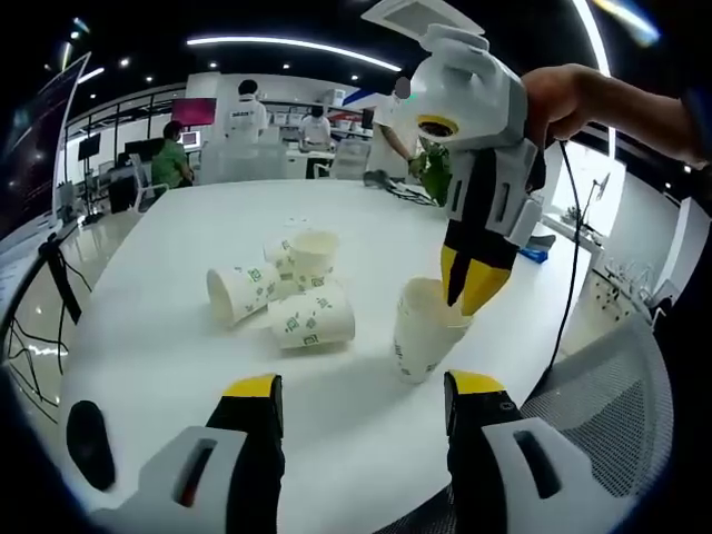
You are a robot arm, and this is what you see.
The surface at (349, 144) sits 204 cm from the camera.
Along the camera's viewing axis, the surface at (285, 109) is 321 cm out.
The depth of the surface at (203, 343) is 22 cm.
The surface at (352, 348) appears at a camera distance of 27 cm.
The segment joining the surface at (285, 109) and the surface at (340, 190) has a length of 348 cm.
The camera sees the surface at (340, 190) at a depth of 98 cm.
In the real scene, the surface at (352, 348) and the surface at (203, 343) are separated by 18 cm, point to point.
